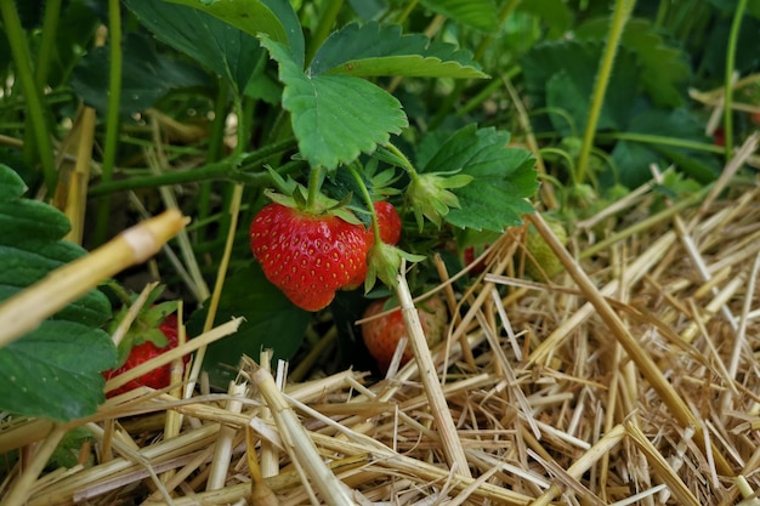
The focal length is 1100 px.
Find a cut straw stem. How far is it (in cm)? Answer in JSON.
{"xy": [628, 341], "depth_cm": 37.2}
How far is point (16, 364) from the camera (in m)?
0.28
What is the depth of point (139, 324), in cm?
35.1
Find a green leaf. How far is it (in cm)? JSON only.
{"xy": [390, 55], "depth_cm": 35.6}
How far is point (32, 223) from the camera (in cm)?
29.2
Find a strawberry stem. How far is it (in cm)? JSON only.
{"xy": [367, 202], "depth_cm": 32.2}
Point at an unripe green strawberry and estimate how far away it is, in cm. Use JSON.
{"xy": [396, 329], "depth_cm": 37.2}
